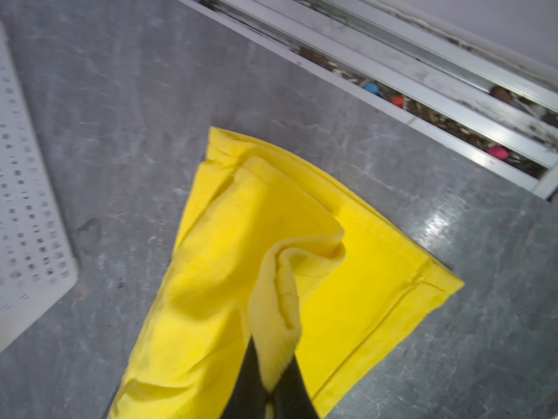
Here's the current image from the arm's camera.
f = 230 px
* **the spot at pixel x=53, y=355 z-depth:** 313 mm
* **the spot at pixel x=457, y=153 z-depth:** 162 mm
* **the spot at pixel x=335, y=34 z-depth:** 172 mm
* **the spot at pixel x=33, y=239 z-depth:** 212 mm
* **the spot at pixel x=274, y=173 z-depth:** 182 mm
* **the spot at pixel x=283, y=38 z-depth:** 172 mm
